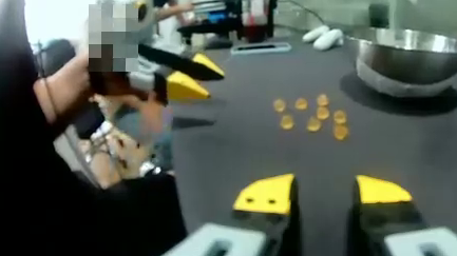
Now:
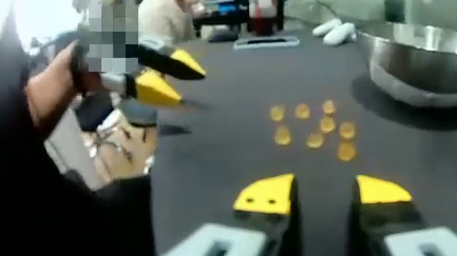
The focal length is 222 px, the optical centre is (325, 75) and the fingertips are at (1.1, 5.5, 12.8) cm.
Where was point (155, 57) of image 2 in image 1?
[175, 60]
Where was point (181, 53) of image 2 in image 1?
[200, 56]
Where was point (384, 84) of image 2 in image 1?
[369, 80]
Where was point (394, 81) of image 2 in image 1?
[377, 76]
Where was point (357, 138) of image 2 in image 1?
[349, 123]
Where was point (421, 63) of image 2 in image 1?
[400, 60]
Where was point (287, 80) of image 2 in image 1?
[284, 80]
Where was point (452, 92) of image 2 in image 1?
[426, 83]
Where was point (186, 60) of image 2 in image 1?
[206, 63]
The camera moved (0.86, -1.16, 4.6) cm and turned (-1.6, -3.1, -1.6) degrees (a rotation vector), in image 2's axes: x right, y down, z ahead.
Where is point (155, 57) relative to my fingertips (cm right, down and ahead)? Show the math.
Same point in image 1: (175, 60)
Lens distortion: too large to triangulate
Depth by eye ~ 20.7 cm
Right of the camera ~ -20.3 cm
Down from the camera ~ -2.1 cm
Offset = (right, down, depth) - fingertips = (-20.3, -2.1, 20.7) - (1.1, 5.5, 12.8) = (-21.4, -7.6, 7.9) cm
Would closing now pinch that exact spot? no
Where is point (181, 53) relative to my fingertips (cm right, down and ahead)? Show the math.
Same point in image 1: (200, 56)
Lens distortion: too large to triangulate
Depth by eye ~ 22.6 cm
Right of the camera ~ -17.5 cm
Down from the camera ~ -2.7 cm
Offset = (right, down, depth) - fingertips = (-17.5, -2.7, 22.6) - (1.1, 5.5, 12.8) = (-18.6, -8.2, 9.8) cm
Would closing now pinch that exact spot? no
